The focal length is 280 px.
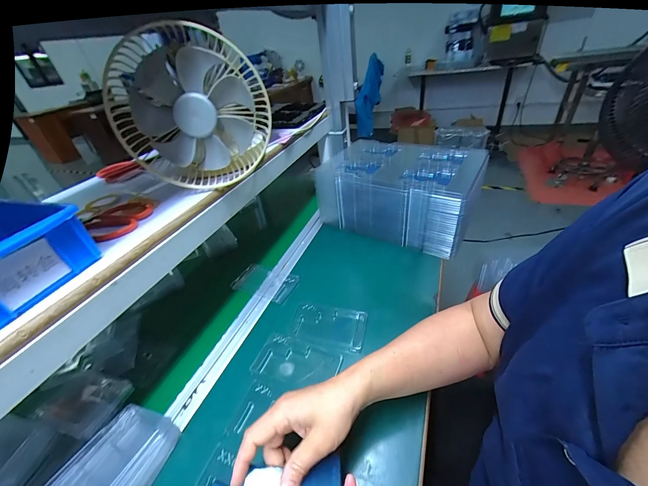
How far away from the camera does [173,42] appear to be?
13.72 inches

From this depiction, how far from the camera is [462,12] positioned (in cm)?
208.4

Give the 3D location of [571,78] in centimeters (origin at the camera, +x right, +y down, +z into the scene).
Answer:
(178.9, -119.0, 199.8)

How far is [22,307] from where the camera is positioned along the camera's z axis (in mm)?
250

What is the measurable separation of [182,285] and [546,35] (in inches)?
107.57

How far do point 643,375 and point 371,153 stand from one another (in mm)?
625

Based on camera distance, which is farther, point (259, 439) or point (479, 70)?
point (479, 70)

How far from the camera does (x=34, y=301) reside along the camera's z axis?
10.18 inches

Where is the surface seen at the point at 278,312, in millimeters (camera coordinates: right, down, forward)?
(-83, 127, 508)

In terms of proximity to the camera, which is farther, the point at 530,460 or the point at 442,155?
the point at 442,155

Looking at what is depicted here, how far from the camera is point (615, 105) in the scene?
2.118 feet

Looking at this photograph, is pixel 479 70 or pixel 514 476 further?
pixel 479 70

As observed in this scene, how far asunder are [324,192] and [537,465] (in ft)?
1.971

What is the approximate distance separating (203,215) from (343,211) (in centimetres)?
33.2

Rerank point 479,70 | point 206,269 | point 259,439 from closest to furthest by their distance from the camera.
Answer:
1. point 259,439
2. point 206,269
3. point 479,70

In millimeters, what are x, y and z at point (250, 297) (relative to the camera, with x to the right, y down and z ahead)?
(-150, 110, 562)

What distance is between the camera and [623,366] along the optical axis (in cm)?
16.1

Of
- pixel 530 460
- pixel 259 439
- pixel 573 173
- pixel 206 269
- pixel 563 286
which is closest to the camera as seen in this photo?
pixel 530 460

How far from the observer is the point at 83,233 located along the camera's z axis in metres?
0.291

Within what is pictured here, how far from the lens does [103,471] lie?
315 millimetres

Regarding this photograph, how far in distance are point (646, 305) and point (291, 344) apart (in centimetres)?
39.6

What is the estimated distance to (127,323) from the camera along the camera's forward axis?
480 mm

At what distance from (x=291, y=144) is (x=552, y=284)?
52.1 cm
